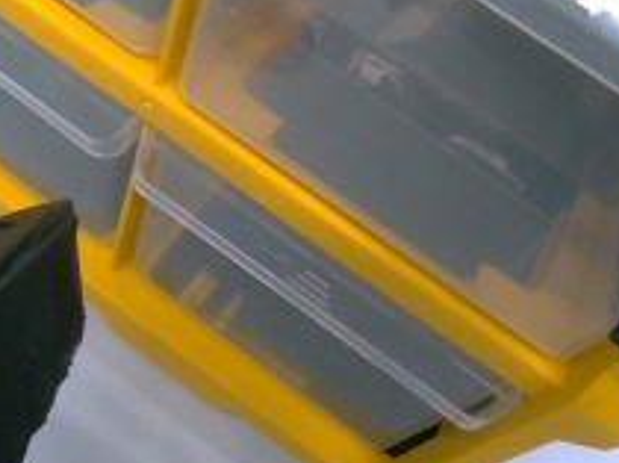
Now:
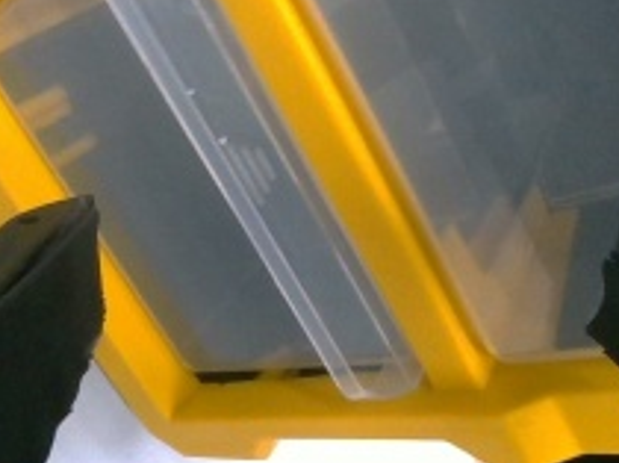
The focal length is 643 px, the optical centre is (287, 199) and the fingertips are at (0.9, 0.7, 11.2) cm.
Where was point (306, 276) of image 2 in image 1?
[389, 349]
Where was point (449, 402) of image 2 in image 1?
[544, 405]
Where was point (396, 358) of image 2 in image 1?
[492, 388]
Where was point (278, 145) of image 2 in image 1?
[321, 263]
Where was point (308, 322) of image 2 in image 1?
[408, 383]
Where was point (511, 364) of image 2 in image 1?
[571, 357]
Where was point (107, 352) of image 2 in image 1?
[308, 456]
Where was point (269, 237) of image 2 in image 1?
[347, 330]
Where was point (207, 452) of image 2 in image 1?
out of view
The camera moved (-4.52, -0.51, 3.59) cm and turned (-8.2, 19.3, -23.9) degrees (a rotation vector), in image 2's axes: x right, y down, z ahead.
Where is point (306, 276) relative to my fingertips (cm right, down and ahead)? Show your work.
Match in image 1: (389, 349)
Lens distortion: small
With the camera's turn undone = (389, 349) rotated by (8.2, -19.3, 23.9) degrees = (126, 241)
Shift in x = 126 - 306 = -180 px
Pixels from centre = 126 - 287 = -161 px
Depth = (focal length * move right - pixels from centre * move ahead) / shift = (643 * (-4.52) - (-161) * 3.59) / (-180) = (-2906.36 - (-577.99)) / (-180) = -2328.37 / (-180) = 12.9 cm
Right of the camera = (x - centre x) * depth / focal length = (306 - 287) * 12.9 / 643 = 0.4 cm
Down from the camera = (y - centre y) * depth / focal length = (276 - 199) * 12.9 / 643 = 1.5 cm
From the fingertips = (right, down, depth) - fingertips = (0.4, 1.5, 12.9) - (0.9, 0.7, 11.2) = (-0.5, 0.8, 1.7) cm
If I closed now, would that point be between the fingertips? maybe
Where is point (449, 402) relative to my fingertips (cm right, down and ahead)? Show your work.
Match in image 1: (544, 405)
Lens distortion: small
With the camera's turn undone = (544, 405) rotated by (8.2, -19.3, 23.9) degrees = (239, 337)
Shift in x = 239 - 449 = -210 px
Pixels from centre = 239 - 287 = -48 px
Depth = (focal length * move right - pixels from centre * move ahead) / shift = (643 * (-4.52) - (-48) * 3.59) / (-210) = (-2906.36 - (-172.32)) / (-210) = -2734.04 / (-210) = 13.0 cm
Right of the camera = (x - centre x) * depth / focal length = (449 - 287) * 13.0 / 643 = 3.3 cm
Down from the camera = (y - centre y) * depth / focal length = (402 - 199) * 13.0 / 643 = 4.1 cm
From the fingertips = (right, down, depth) - fingertips = (3.3, 4.1, 13.0) - (0.9, 0.7, 11.2) = (2.4, 3.4, 1.8) cm
If I closed now, would that point be between the fingertips? no
